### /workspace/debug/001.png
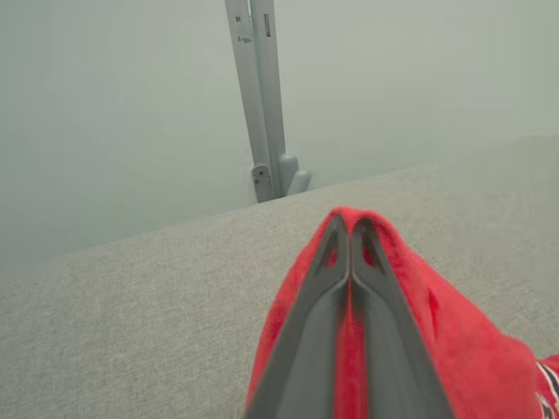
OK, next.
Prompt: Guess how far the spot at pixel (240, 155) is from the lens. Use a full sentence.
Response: The spot at pixel (240, 155) sits 24.4 in from the camera.

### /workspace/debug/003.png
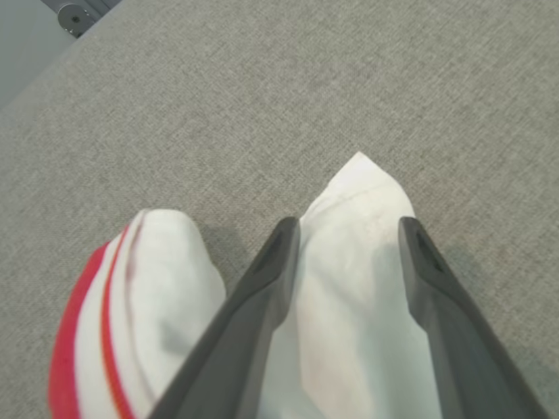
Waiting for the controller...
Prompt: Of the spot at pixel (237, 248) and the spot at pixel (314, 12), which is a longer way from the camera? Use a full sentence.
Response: Between the spot at pixel (237, 248) and the spot at pixel (314, 12), the object deeper in the scene is the spot at pixel (314, 12).

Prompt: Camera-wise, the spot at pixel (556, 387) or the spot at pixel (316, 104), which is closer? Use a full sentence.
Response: Weighing the spot at pixel (556, 387) against the spot at pixel (316, 104) for camera distance, the nearer is the spot at pixel (556, 387).

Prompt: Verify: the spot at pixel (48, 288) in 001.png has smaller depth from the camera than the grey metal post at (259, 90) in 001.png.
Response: Yes.

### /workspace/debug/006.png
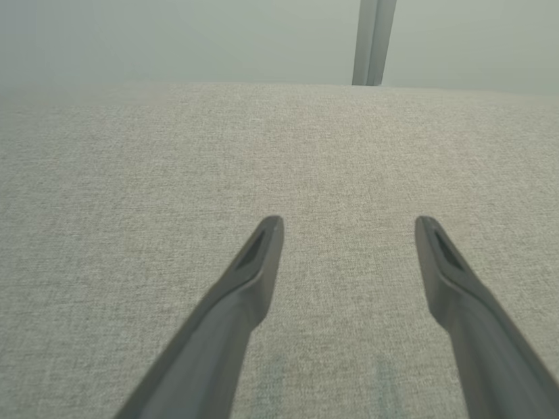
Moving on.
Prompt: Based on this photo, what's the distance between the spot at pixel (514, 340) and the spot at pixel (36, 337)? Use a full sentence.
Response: The Euclidean distance from the spot at pixel (514, 340) to the spot at pixel (36, 337) measures 7.2 in.

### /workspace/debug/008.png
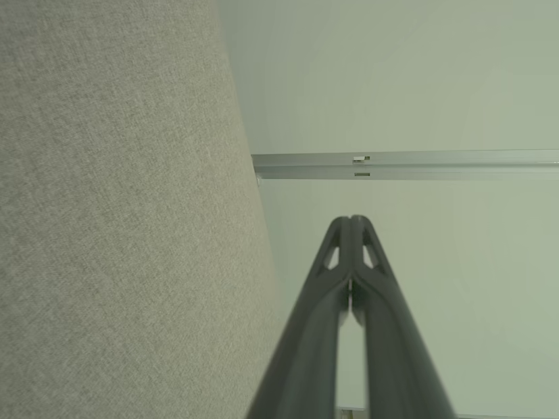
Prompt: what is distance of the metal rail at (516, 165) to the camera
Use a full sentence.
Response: The metal rail at (516, 165) sits 23.0 in from the camera.

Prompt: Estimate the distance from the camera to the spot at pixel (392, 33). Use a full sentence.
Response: Looking through the camera, the spot at pixel (392, 33) is about 20.8 in away.

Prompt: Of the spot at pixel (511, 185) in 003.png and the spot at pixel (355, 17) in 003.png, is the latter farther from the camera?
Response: Yes.

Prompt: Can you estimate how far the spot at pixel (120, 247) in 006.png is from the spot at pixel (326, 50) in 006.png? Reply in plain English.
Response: Straight-line distance, the spot at pixel (326, 50) in 006.png to the spot at pixel (120, 247) in 006.png: 22.7 in.

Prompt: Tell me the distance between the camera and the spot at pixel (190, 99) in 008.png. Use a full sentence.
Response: The distance between the lens and the spot at pixel (190, 99) in 008.png is 11.1 in.

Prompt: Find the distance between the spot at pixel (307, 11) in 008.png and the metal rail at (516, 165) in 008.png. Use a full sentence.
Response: The distance separating the spot at pixel (307, 11) in 008.png and the metal rail at (516, 165) in 008.png is roughly 19.3 in.

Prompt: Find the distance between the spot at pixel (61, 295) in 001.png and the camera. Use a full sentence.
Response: The depth of the spot at pixel (61, 295) in 001.png is 11.6 in.

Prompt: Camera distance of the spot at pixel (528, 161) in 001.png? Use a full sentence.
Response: The camera is separated from the spot at pixel (528, 161) in 001.png by 16.0 in.

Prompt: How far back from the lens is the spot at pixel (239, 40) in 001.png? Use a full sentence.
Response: The camera depth at the spot at pixel (239, 40) in 001.png is 19.9 in.

